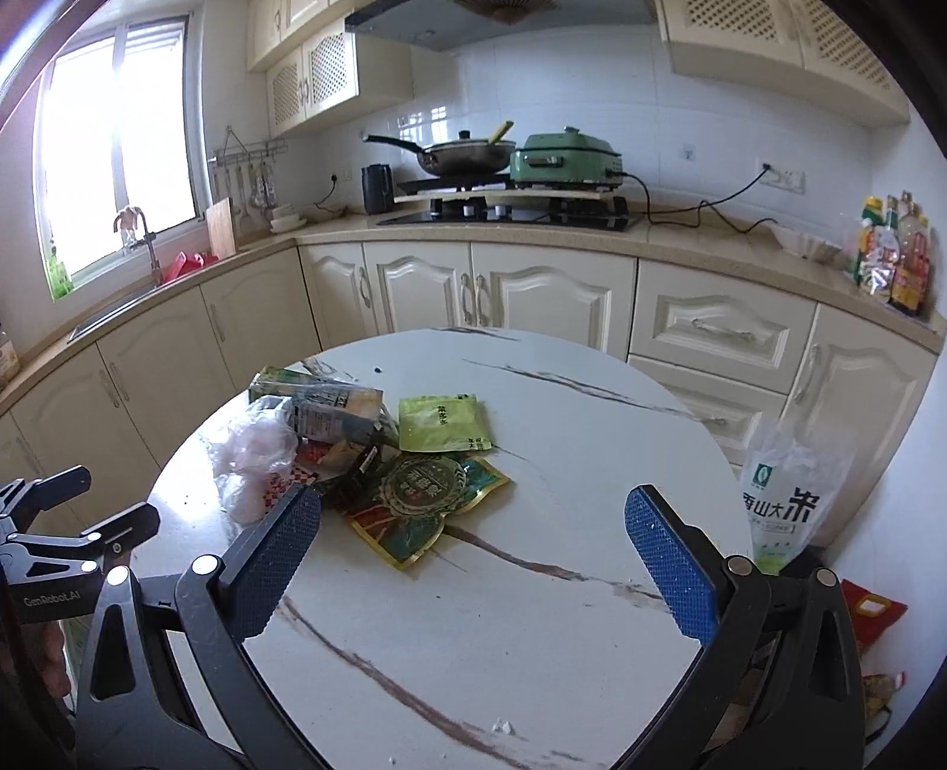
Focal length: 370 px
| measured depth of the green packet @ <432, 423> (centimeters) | 32.3 |
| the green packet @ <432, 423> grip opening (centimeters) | 7.6 |
